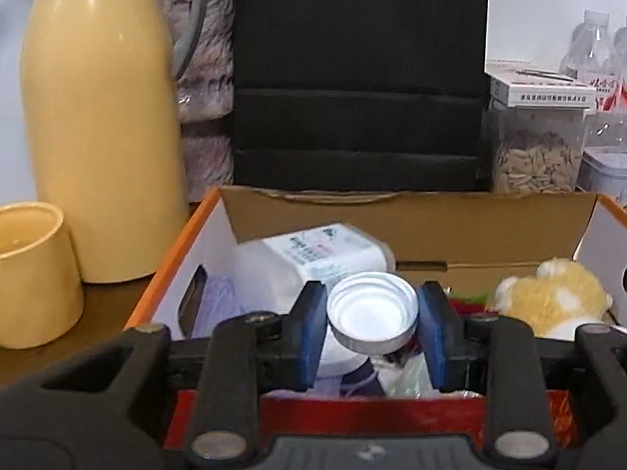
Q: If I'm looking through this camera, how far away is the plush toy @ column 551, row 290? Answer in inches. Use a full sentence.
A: Looking through the camera, the plush toy @ column 551, row 290 is about 11.7 inches away.
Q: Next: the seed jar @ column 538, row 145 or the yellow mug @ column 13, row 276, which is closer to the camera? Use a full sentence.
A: Depth-wise, of the seed jar @ column 538, row 145 and the yellow mug @ column 13, row 276, the nearer is the yellow mug.
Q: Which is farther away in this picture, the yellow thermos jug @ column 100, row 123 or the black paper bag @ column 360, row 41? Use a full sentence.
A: Between the yellow thermos jug @ column 100, row 123 and the black paper bag @ column 360, row 41, the greater distance from the camera belongs to the black paper bag.
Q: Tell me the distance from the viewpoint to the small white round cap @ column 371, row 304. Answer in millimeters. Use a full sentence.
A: From the viewpoint of this photo, the small white round cap @ column 371, row 304 is 134 millimeters away.
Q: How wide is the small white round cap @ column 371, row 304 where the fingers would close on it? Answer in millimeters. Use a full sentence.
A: The estimated width of the small white round cap @ column 371, row 304 is 24 millimeters.
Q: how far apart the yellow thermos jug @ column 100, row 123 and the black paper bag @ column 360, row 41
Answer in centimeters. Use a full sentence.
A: A straight line from the yellow thermos jug @ column 100, row 123 to the black paper bag @ column 360, row 41 would be 26.2 centimeters long.
